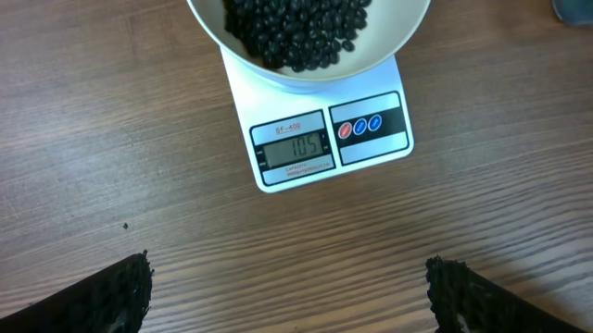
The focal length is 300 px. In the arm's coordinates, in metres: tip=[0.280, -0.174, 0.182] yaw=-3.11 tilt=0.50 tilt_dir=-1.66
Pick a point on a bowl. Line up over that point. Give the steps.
Bowl: pixel (396, 15)
Going straight down, the gripper lands at: (282, 210)
Error right in the picture ≈ 0.081 m
Error up in the picture ≈ 0.152 m
Picture right, in the arm's axes = (cos(yaw), sin(yaw)) = (cos(-3.11), sin(-3.11)) = (-1.000, -0.032)
Picture up, in the arm's axes = (-sin(yaw), cos(yaw)) = (0.032, -1.000)
Move = error right · picture right + error up · picture up = 0.081 · (-1.000, -0.032) + 0.152 · (0.032, -1.000) = (-0.076, -0.155) m
Goal = tip + move = (0.280, -0.174) + (-0.076, -0.155) = (0.204, -0.329) m
Distance to move = √((-0.076)² + (-0.155)²) = 0.173 m
Lined up before moving (within 0.02 m)? 0.173 ≥ 0.02, so no
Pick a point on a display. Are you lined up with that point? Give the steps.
Display: pixel (299, 148)
Going straight down, the gripper lands at: (282, 210)
Error right in the picture ≈ 0.015 m
Error up in the picture ≈ 0.058 m
Picture right, in the arm's axes = (cos(yaw), sin(yaw)) = (cos(-3.11), sin(-3.11)) = (-1.000, -0.032)
Picture up, in the arm's axes = (-sin(yaw), cos(yaw)) = (0.032, -1.000)
Move = error right · picture right + error up · picture up = 0.015 · (-1.000, -0.032) + 0.058 · (0.032, -1.000) = (-0.013, -0.058) m
Goal = tip + move = (0.280, -0.174) + (-0.013, -0.058) = (0.267, -0.232) m
Distance to move = √((-0.013)² + (-0.058)²) = 0.059 m
Lined up (within 0.02 m)? 0.059 ≥ 0.02, so no
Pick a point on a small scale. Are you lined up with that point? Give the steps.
Small scale: pixel (321, 133)
Going straight down, the gripper lands at: (282, 210)
Error right in the picture ≈ 0.034 m
Error up in the picture ≈ 0.071 m
Picture right, in the arm's axes = (cos(yaw), sin(yaw)) = (cos(-3.11), sin(-3.11)) = (-1.000, -0.032)
Picture up, in the arm's axes = (-sin(yaw), cos(yaw)) = (0.032, -1.000)
Move = error right · picture right + error up · picture up = 0.034 · (-1.000, -0.032) + 0.071 · (0.032, -1.000) = (-0.032, -0.072) m
Goal = tip + move = (0.280, -0.174) + (-0.032, -0.072) = (0.248, -0.246) m
Distance to move = √((-0.032)² + (-0.072)²) = 0.079 m
Lined up (within 0.02 m)? 0.079 ≥ 0.02, so no
